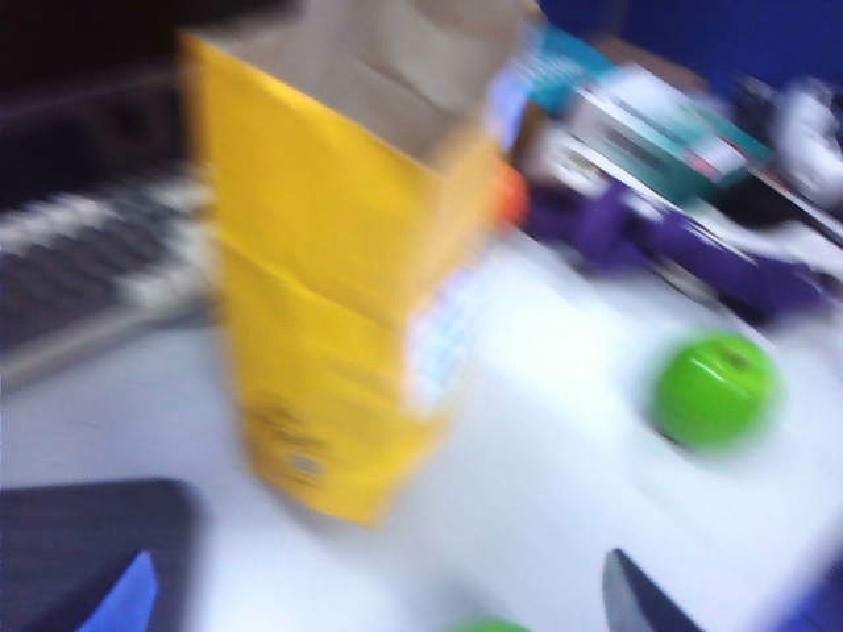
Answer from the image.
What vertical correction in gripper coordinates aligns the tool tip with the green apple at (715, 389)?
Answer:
140mm down
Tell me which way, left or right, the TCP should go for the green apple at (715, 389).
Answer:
Right!
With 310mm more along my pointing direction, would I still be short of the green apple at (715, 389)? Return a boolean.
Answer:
false
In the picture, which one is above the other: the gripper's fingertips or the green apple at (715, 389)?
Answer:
The green apple at (715, 389)
